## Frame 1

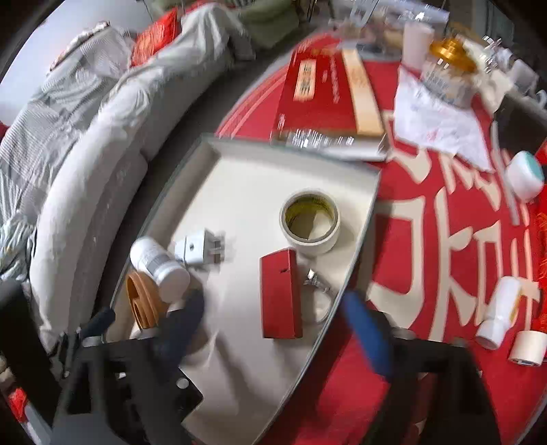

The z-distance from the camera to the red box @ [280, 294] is six inches.
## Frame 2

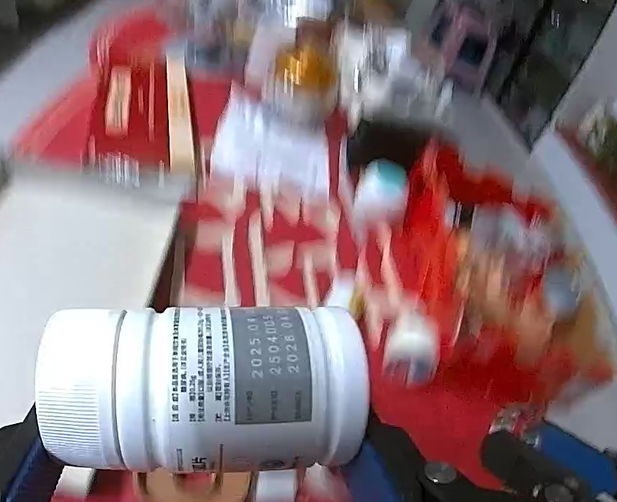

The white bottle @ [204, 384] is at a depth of three inches.
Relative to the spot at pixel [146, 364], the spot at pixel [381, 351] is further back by fourteen inches.
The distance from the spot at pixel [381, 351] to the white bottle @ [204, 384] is fourteen inches.
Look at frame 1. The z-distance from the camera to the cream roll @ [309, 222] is seven inches.
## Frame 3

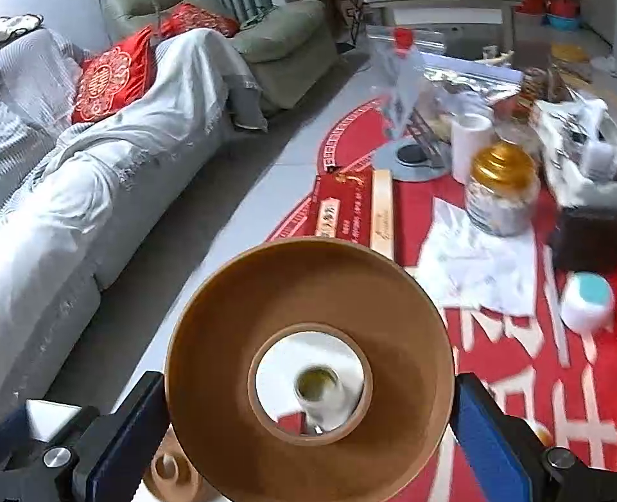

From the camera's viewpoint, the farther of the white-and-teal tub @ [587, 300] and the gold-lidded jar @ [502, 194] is the gold-lidded jar.
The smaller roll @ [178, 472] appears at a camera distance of thirteen inches.
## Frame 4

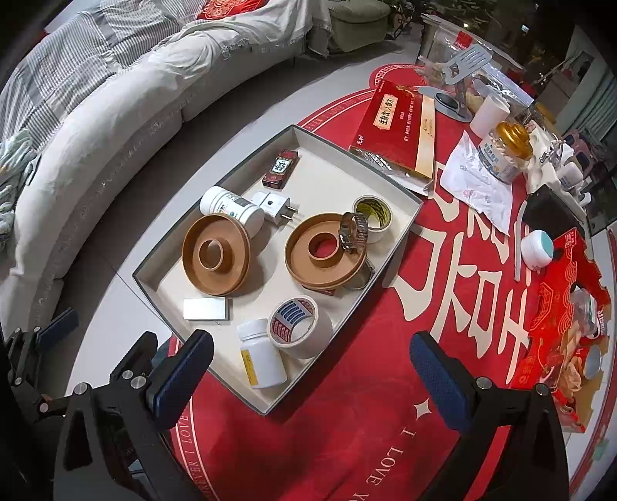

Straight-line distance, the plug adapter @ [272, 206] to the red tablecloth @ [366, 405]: nine inches.
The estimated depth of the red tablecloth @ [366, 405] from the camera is eight inches.
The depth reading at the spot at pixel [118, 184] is twenty-three inches.
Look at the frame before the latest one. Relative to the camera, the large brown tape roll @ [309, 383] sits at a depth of fifteen inches.
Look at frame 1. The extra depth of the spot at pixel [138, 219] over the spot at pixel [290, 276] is twenty-eight inches.
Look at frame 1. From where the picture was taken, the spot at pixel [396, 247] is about six inches away.
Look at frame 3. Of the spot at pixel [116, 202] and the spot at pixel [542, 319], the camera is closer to the spot at pixel [542, 319].
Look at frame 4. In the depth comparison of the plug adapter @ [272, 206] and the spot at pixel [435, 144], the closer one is the plug adapter @ [272, 206].
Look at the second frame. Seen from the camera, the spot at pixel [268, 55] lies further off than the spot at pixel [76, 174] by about ten inches.
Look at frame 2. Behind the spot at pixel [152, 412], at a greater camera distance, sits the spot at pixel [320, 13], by twenty-four inches.
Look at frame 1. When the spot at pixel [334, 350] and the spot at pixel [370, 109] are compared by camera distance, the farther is the spot at pixel [370, 109].
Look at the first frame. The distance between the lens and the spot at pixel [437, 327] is five inches.
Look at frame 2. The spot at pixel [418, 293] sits nineteen inches from the camera.
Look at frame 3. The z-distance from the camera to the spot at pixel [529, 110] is twenty-three inches.
